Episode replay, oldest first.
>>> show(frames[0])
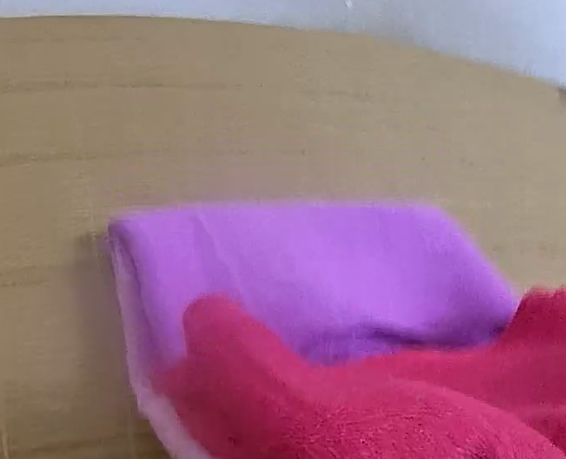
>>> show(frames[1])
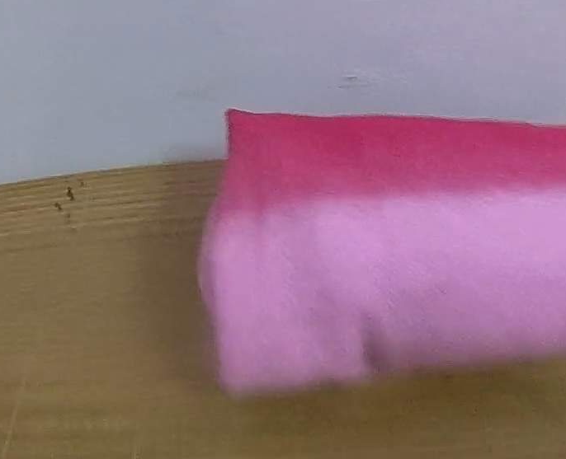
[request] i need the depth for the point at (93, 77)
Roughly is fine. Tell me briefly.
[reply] 39 centimetres.
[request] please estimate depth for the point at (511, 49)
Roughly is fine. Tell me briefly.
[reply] Around 37 centimetres.
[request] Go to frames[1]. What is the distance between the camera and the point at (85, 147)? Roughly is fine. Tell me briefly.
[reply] It's roughly 41 centimetres from the lens.
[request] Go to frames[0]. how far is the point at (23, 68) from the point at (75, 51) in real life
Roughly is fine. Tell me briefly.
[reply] Close to 7 centimetres.
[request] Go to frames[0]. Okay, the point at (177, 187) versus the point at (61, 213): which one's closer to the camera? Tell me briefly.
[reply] Going with the point at (61, 213).
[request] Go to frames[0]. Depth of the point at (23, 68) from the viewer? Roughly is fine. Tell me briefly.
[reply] Estimated at 58 centimetres.
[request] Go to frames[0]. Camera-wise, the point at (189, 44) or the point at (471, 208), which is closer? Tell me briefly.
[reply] Pretty sure it's the point at (471, 208).
